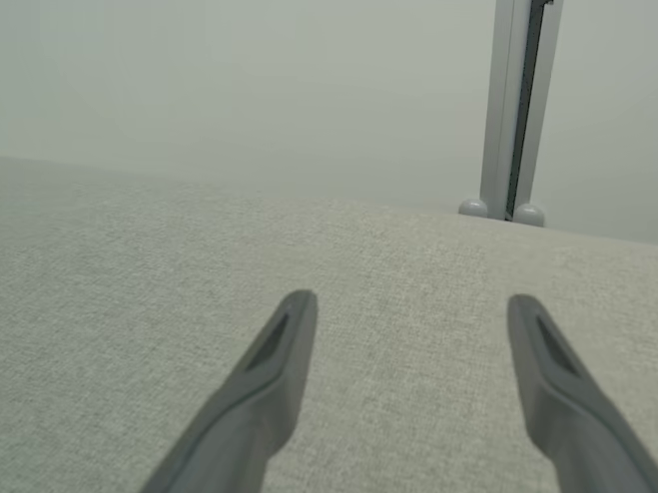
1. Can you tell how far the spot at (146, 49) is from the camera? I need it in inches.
28.3 in.
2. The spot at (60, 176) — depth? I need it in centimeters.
44.0 cm.
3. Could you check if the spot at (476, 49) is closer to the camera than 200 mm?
No.
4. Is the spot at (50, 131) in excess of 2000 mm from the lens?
No.
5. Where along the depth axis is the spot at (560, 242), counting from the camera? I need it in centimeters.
28.4 cm.
